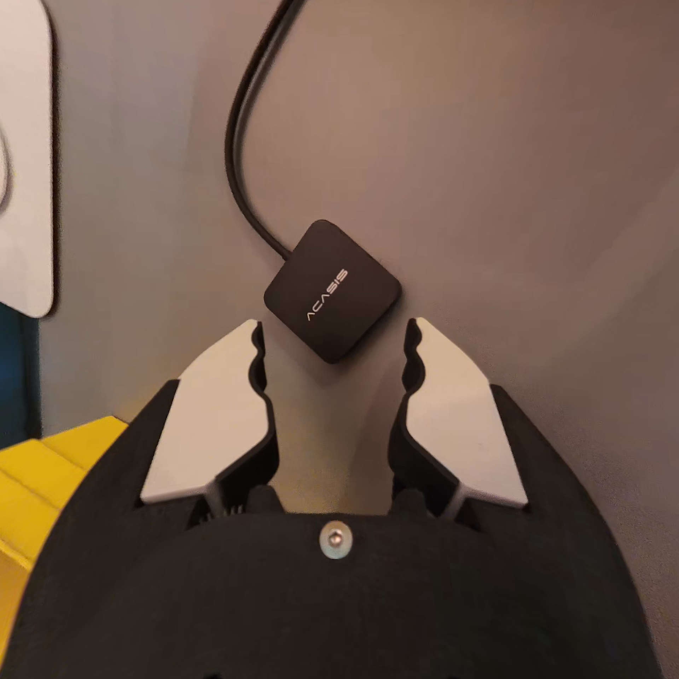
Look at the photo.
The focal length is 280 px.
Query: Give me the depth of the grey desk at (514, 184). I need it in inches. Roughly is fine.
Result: 5 inches
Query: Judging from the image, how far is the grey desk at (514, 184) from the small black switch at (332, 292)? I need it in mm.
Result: 99 millimetres
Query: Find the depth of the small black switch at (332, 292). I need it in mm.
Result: 155 millimetres
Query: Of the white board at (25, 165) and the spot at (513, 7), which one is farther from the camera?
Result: the white board at (25, 165)
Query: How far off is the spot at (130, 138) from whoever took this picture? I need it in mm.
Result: 186 millimetres
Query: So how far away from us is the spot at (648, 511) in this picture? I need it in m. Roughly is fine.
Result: 0.14 metres
